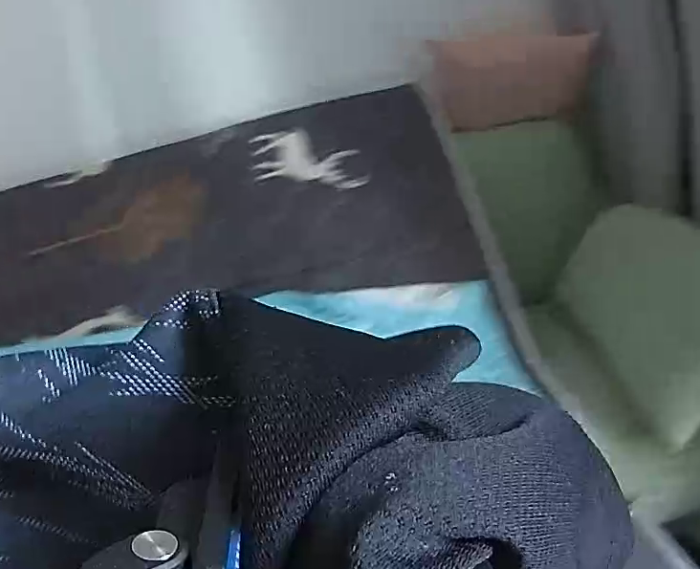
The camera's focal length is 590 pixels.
Query: Give me the range from the camera to pixel (603,127).
Result: 1.31 m
Query: Estimate how far pixel (250,248) lies from pixel (83,13) in the physical scene.
Result: 0.77 m
Query: dist pixel (667,149) to pixel (629,435)?
Result: 0.65 m
Query: Measure pixel (603,127) to pixel (452,164), straight line.
Result: 0.40 m
Query: Camera-to-pixel (452,164) range?
Result: 1.32 m
